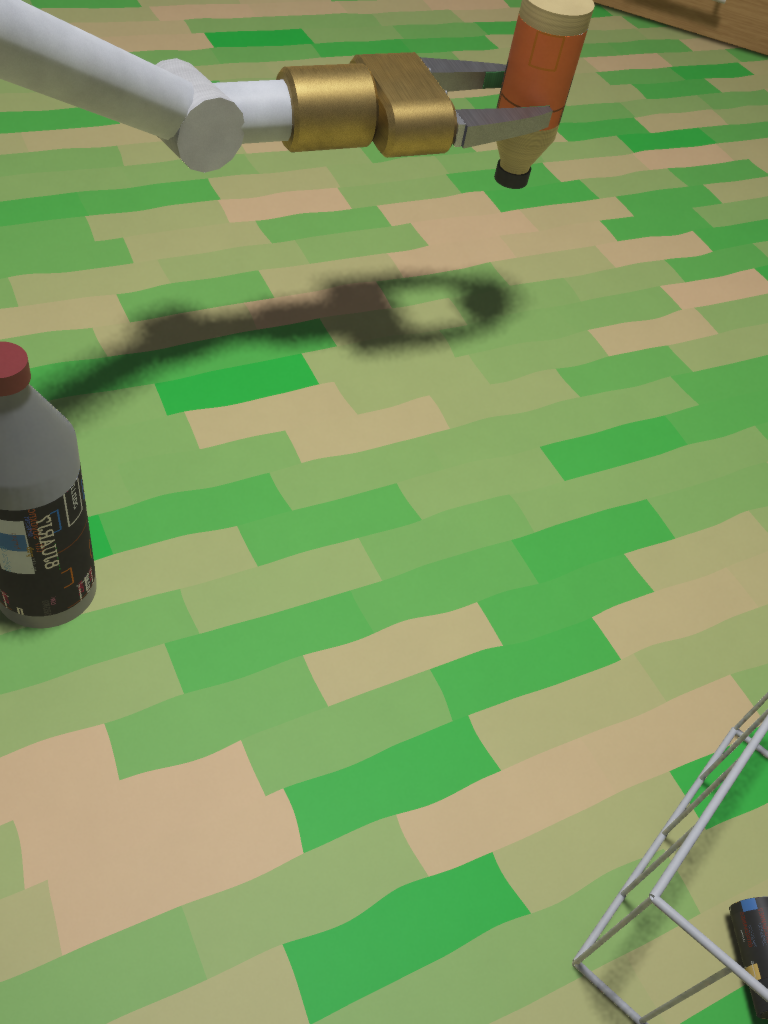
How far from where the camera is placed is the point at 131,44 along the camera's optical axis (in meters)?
1.200

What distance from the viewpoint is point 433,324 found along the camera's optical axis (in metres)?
0.923

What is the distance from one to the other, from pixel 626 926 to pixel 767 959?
0.265 ft

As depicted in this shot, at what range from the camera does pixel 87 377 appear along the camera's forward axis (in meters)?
0.800

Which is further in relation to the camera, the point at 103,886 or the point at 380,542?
the point at 380,542

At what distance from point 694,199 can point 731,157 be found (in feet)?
0.497

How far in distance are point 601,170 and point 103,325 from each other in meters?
0.688

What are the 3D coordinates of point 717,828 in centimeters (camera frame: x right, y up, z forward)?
(22.5, -21.4, 62.1)

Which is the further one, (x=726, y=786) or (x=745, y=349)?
(x=745, y=349)

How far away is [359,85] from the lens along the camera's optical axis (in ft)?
2.205

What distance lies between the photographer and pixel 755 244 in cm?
112.3

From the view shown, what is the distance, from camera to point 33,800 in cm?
56.2

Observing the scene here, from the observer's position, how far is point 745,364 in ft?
3.157

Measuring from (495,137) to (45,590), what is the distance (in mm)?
472

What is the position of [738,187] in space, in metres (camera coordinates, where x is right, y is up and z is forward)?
(0.467, 0.427, 1.210)

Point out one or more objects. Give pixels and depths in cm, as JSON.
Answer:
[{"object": "bottle", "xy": [539, 77], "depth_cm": 71.0}]

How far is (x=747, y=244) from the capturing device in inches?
44.08

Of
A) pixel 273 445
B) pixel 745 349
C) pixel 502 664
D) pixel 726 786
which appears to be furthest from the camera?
pixel 745 349
